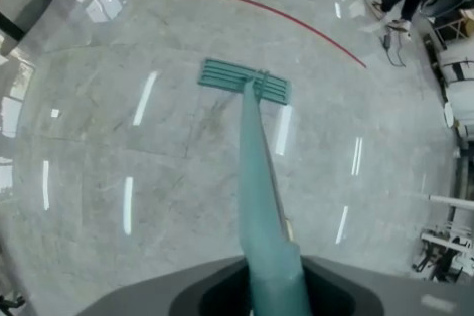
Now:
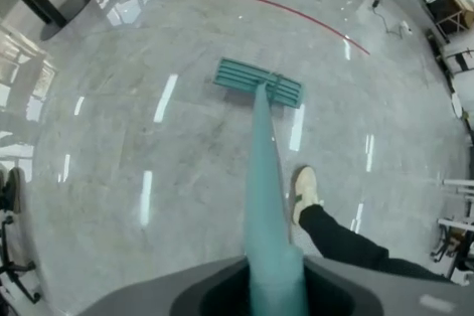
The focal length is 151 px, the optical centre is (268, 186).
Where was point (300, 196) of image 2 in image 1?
hidden
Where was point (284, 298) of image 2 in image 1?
on the gripper
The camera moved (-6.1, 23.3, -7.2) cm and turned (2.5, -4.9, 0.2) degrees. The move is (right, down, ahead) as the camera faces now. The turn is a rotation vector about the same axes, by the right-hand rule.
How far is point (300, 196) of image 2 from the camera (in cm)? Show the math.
Same point in image 1: hidden, so can't triangulate
Depth by eye ≈ 60.4 cm
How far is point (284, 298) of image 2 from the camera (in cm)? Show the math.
Same point in image 1: it moves with the camera, so can't triangulate
Depth by eye ≈ 8.0 cm
